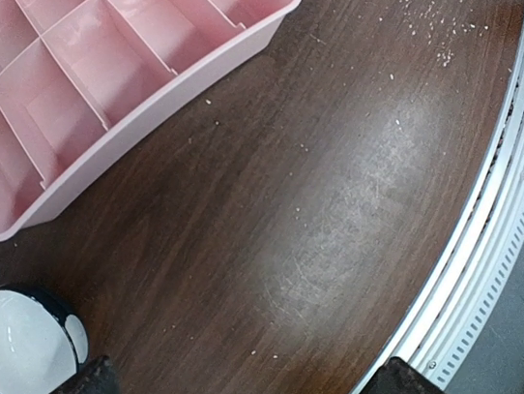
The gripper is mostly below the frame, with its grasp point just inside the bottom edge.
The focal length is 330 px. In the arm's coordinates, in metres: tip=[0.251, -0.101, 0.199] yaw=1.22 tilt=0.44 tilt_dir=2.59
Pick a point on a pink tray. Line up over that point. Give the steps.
Pink tray: pixel (89, 55)
Where the gripper would land: (227, 272)
Error right in the picture ≈ -0.137 m
Error up in the picture ≈ 0.202 m
Picture right, in the arm's axes = (cos(yaw), sin(yaw)) = (cos(1.22), sin(1.22)) = (0.344, 0.939)
Picture up, in the arm's axes = (-sin(yaw), cos(yaw)) = (-0.939, 0.344)
Move = error right × picture right + error up × picture up = -0.137 × (0.344, 0.939) + 0.202 × (-0.939, 0.344) = (-0.237, -0.059) m
New position = tip + move = (0.251, -0.101) + (-0.237, -0.059) = (0.014, -0.160) m
Distance to move = √((-0.237)² + (-0.059)²) = 0.244 m
Lined up before the move (within 0.02 m)? 0.244 ≥ 0.02, so no
